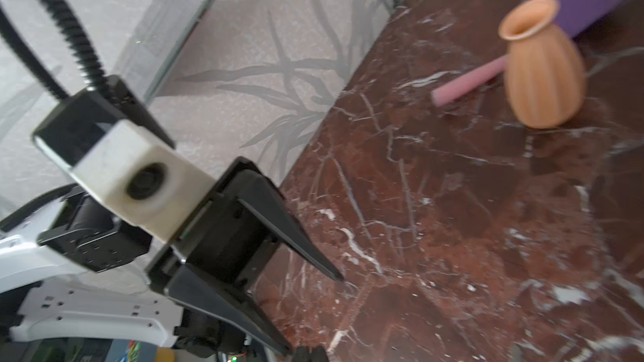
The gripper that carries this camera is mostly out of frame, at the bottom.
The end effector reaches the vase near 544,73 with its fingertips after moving 227 mm to the right, 81 mm up and 211 mm forward.
